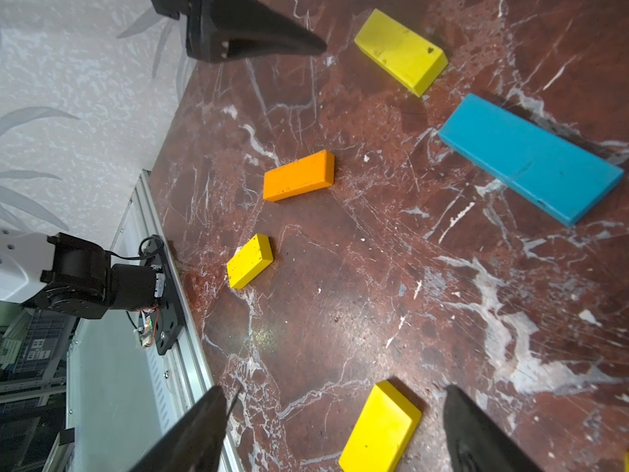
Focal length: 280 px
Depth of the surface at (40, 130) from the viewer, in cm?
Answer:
Looks like 54.5 centimetres.
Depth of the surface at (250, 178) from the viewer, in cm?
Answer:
Looks like 35.5 centimetres.
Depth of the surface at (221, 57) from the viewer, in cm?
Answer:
Looks like 19.2 centimetres.
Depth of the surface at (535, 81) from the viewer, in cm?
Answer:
Looks like 16.1 centimetres.
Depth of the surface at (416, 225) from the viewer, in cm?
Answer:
Looks like 19.6 centimetres.
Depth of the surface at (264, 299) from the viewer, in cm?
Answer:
Looks like 29.6 centimetres.
